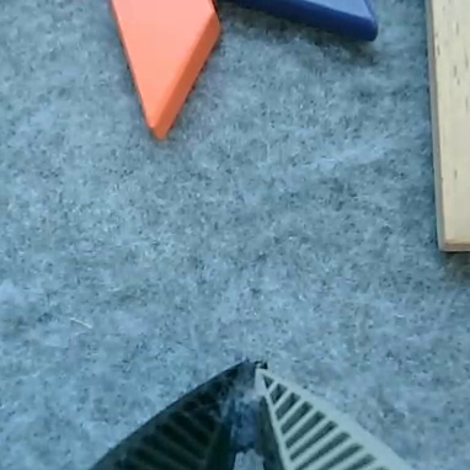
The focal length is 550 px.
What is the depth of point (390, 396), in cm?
13.2
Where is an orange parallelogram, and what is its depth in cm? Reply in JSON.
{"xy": [169, 36], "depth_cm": 13.8}
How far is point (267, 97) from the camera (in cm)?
14.3
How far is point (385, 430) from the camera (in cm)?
13.1
